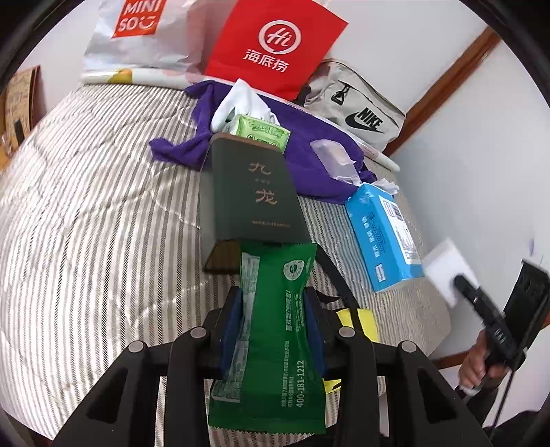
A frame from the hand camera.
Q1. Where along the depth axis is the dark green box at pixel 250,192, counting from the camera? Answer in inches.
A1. 6.3in

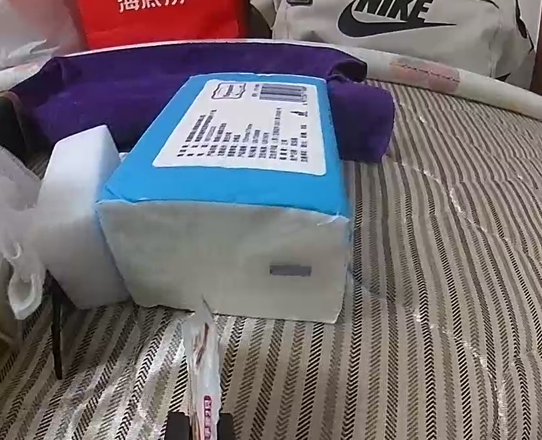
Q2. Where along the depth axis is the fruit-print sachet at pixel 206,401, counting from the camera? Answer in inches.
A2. 4.3in

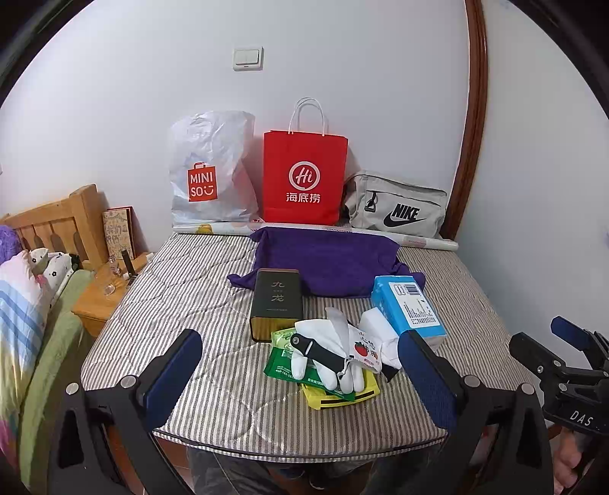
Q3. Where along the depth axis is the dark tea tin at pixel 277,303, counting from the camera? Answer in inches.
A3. 13.8in

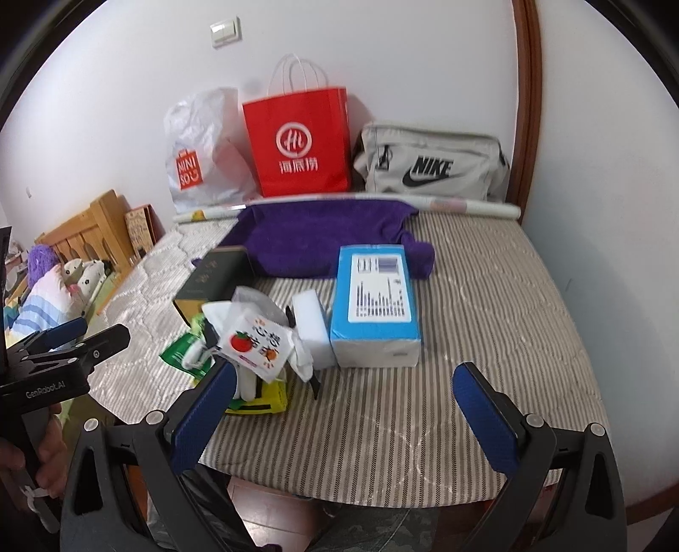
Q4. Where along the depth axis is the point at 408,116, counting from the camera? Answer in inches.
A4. 22.2in

